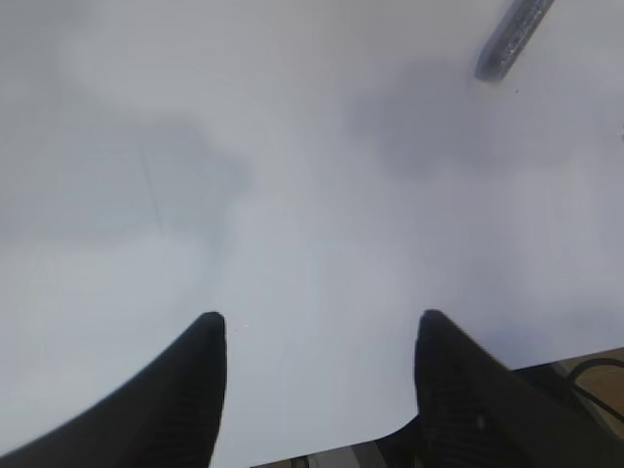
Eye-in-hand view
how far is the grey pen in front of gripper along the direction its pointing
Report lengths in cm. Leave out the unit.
19.3
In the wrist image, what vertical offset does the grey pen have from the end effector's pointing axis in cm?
up: 6.9
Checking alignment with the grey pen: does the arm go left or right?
right
